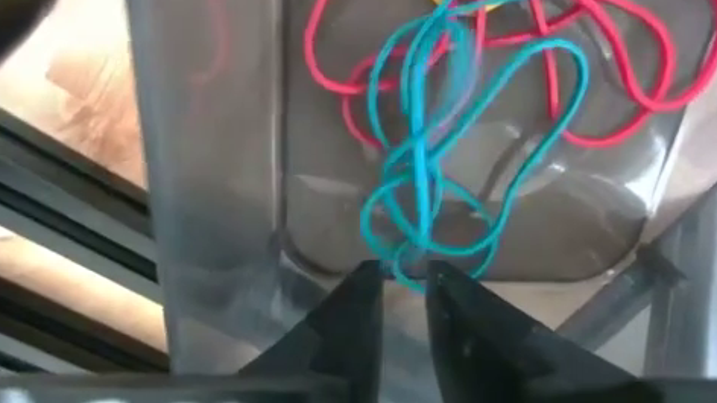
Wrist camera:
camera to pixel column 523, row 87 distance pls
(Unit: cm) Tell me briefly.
That's 14.0 centimetres.

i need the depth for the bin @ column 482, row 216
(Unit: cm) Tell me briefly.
15.9 centimetres, roughly.

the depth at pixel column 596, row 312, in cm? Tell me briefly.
Depth: 17.7 centimetres.

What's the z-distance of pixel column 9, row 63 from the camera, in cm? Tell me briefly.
Somewhere near 13.0 centimetres.

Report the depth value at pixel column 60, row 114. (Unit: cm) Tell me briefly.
Approximately 13.7 centimetres.

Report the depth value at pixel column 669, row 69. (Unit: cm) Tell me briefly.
It's roughly 13.9 centimetres from the lens.

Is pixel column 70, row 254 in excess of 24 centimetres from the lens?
No

